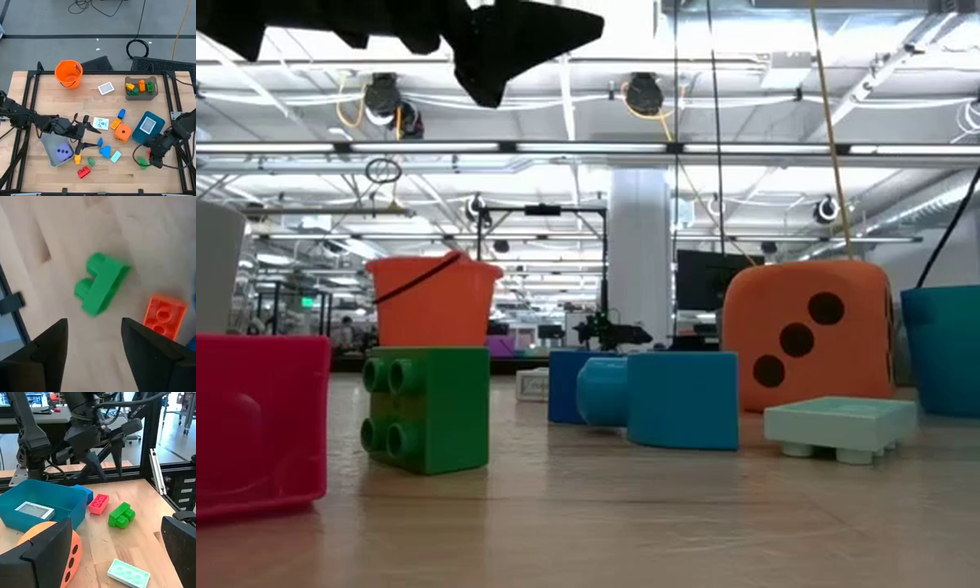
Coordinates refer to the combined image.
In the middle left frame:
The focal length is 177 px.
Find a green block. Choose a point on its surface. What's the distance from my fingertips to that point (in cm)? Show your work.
Where the fingertips would meet: pixel (93, 324), depth ≈ 10.9 cm
Green block: pixel (101, 288), depth ≈ 17.7 cm
Forward = object depth − fingertip depth = 17.7 − 10.9 = 6.8 cm
Right of the fingertips ≈ 1.4 cm
Down from the fingertips ≈ -2.5 cm
Distance = √(forward² + right² + down²) = √(6.8² + 1.4² + (-2.5)²) = 7.4 cm
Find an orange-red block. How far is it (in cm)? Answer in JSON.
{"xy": [165, 317], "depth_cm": 16.7}
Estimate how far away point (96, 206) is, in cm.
19.3
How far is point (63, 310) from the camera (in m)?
0.242
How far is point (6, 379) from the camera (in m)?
0.035
